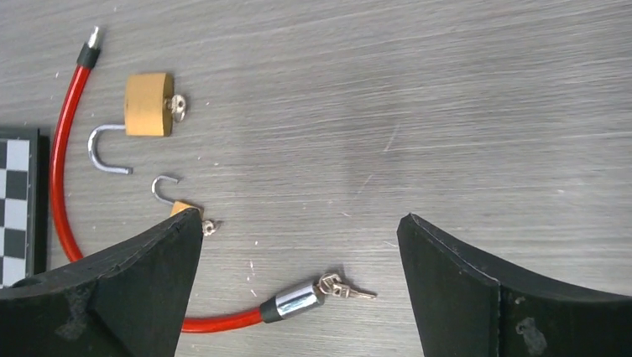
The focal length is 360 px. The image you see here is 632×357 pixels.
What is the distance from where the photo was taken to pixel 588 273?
0.289 m

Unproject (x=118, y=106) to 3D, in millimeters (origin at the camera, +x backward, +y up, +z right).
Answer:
(-408, 83, -226)

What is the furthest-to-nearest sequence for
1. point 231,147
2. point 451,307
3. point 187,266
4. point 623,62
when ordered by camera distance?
point 231,147, point 623,62, point 187,266, point 451,307

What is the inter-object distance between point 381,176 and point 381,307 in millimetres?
119

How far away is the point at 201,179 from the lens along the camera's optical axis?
38.0cm

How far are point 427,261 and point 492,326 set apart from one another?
0.040 m

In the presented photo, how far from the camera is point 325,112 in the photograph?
1.129ft

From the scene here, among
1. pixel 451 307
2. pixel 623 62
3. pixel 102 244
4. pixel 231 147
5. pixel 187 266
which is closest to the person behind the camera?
pixel 451 307

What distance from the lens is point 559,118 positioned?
294 millimetres

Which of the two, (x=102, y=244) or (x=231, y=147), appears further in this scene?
(x=102, y=244)

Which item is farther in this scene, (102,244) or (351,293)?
(102,244)

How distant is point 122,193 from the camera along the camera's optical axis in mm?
407

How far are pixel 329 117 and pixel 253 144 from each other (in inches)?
3.20

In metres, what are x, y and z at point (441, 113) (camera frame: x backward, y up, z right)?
(-0.317, 0.056, 0.108)

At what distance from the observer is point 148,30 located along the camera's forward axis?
0.396 metres

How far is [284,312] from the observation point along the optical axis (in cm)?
33.1

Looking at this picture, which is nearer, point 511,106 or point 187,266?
point 187,266

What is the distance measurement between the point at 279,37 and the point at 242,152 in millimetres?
120

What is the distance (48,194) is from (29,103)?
11.9 cm

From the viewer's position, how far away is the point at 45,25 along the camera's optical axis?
1.429ft

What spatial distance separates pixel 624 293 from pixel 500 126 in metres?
0.164

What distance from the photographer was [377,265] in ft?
1.091

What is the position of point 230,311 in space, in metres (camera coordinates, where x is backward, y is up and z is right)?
(-0.372, -0.138, -0.089)
